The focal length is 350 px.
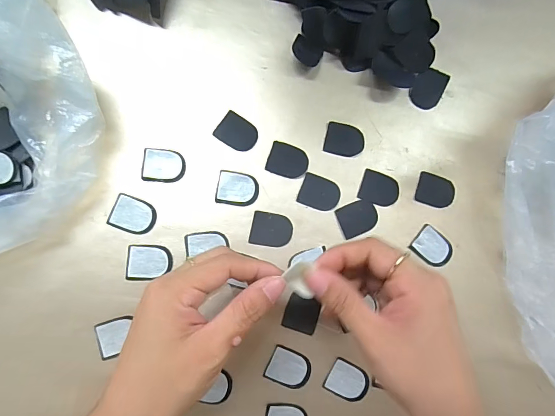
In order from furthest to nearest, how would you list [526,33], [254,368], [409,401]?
[526,33] > [254,368] > [409,401]

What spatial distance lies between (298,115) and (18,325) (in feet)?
0.905

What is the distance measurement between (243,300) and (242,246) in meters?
0.089

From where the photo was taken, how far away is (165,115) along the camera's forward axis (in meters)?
0.294

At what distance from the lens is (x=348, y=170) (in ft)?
1.008

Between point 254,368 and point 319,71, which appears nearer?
point 254,368

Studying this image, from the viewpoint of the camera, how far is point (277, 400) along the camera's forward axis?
27.6 cm

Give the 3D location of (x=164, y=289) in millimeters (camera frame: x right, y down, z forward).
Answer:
(-62, 45, 195)

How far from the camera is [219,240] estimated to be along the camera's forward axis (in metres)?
0.287

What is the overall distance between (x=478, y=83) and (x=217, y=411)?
361mm

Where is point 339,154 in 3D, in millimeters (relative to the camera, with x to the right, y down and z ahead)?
(55, -47, 309)

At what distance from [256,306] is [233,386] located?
111 millimetres

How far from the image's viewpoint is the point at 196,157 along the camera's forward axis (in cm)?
29.4

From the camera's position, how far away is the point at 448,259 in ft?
0.996

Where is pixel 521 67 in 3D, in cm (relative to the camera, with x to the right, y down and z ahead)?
(23.0, -13.3, 33.4)

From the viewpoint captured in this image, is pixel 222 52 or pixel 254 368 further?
pixel 222 52

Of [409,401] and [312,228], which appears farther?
[312,228]

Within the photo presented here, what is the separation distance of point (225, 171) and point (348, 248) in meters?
0.129

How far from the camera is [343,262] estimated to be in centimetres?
21.9

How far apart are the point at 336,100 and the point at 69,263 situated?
258 millimetres

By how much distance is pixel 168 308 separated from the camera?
191 millimetres

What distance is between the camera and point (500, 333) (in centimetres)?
30.2

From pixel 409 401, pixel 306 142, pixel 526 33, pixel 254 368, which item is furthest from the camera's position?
pixel 526 33
